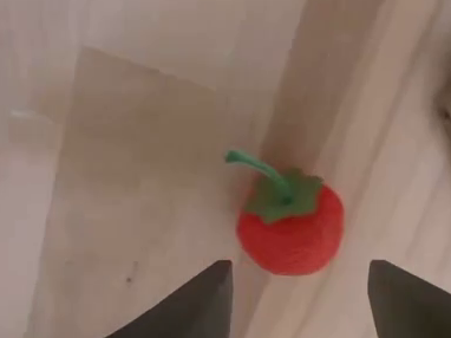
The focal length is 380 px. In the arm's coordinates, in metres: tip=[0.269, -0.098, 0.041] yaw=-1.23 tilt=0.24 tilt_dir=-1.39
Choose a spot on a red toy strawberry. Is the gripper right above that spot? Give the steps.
Red toy strawberry: at (289, 228)
Going straight down, the gripper lands at: (284, 236)
Error right in the picture ≈ 0.002 m
Error up in the picture ≈ 0.002 m
Picture right, in the arm's axes = (cos(yaw), sin(yaw)) = (cos(-1.23), sin(-1.23)) = (0.334, -0.942)
Picture up, in the arm's axes = (-sin(yaw), cos(yaw)) = (0.942, 0.334)
Move = error right × picture right + error up × picture up = 0.002 × (0.334, -0.942) + 0.002 × (0.942, 0.334) = (0.003, -0.001) m
Goal = tip + move = (0.269, -0.098) + (0.003, -0.001) = (0.272, -0.099) m
Length of the move = √(0.003² + (-0.001)²) = 0.003 m
Lined up (within 0.02 m)? 0.003 < 0.02, so yes
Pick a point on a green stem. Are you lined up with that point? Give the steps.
Green stem: at (281, 182)
Going straight down, the gripper lands at: (284, 236)
Error right in the picture ≈ 0.000 m
Error up in the picture ≈ 0.018 m
Picture right, in the arm's axes = (cos(yaw), sin(yaw)) = (cos(-1.23), sin(-1.23)) = (0.334, -0.942)
Picture up, in the arm's axes = (-sin(yaw), cos(yaw)) = (0.942, 0.334)
Move = error right × picture right + error up × picture up = 0.000 × (0.334, -0.942) + 0.018 × (0.942, 0.334) = (0.017, 0.006) m
Goal = tip + move = (0.269, -0.098) + (0.017, 0.006) = (0.286, -0.092) m
Length of the move = √(0.017² + 0.006²) = 0.018 m
Lined up (within 0.02 m)? 0.018 < 0.02, so yes
